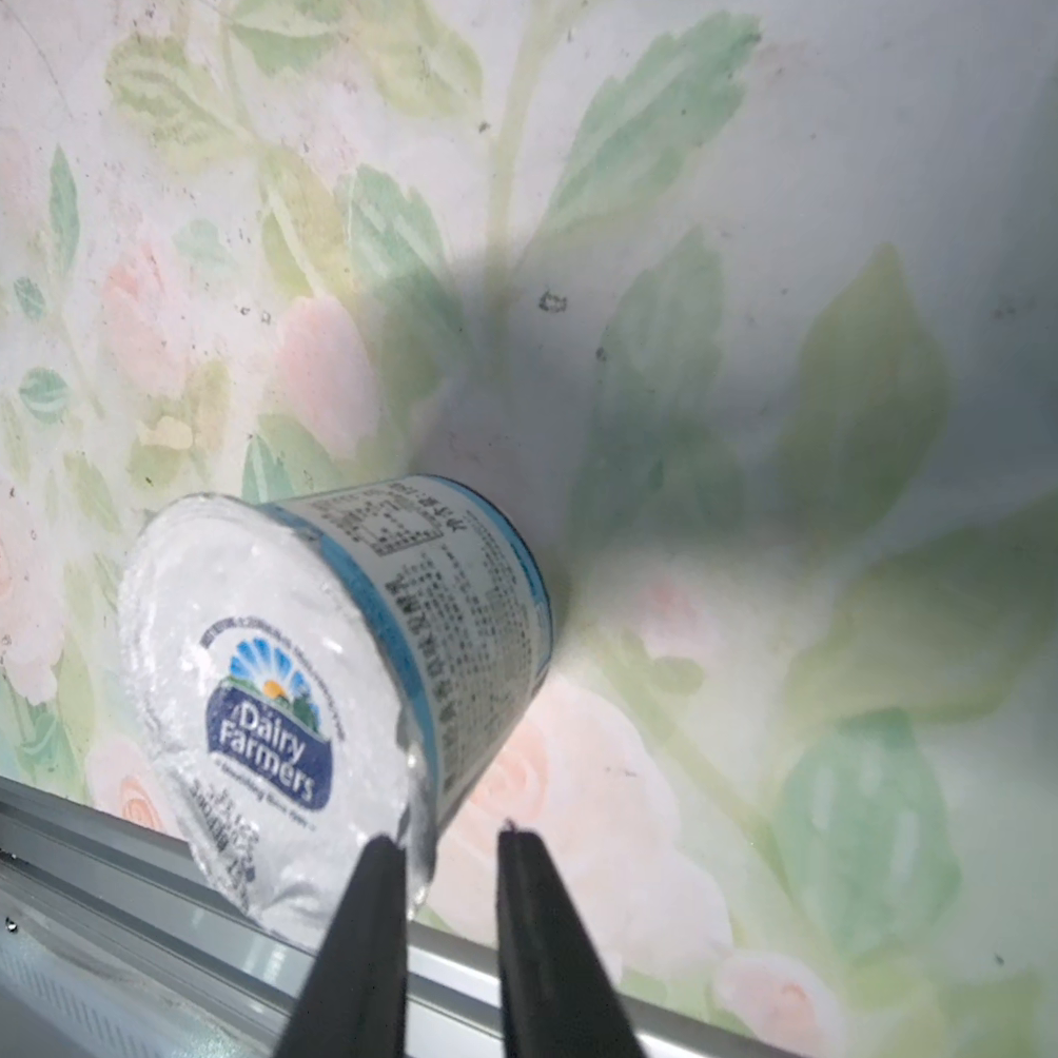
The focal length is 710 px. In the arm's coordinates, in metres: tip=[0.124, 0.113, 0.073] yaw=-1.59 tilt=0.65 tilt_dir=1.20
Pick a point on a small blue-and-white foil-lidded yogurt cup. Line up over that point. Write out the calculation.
Small blue-and-white foil-lidded yogurt cup: pixel (321, 680)
Where the gripper would land: (626, 651)
Gap right in the image ~ -0.023 m
Gap up in the image ~ 0.016 m (measured in the arm's xy plane; from this camera angle, the point appears below the landing spot)
Image right, in the arm's axes = (cos(yaw), sin(yaw)) = (cos(-1.59), sin(-1.59)) = (-0.019, -1.000)
Image up, in the arm's axes = (-sin(yaw), cos(yaw)) = (1.000, -0.019)
Move = gap right * image right + gap up * image up = -0.023 * (-0.019, -1.000) + 0.016 * (1.000, -0.019) = (0.016, 0.023) m
Target = tip + move = (0.124, 0.113) + (0.016, 0.023) = (0.140, 0.136) m
Distance to move = sqrt(0.016**2 + 0.023**2) = 0.028 m
Already lined up (within 0.02 m)? 0.028 >= 0.02, so no
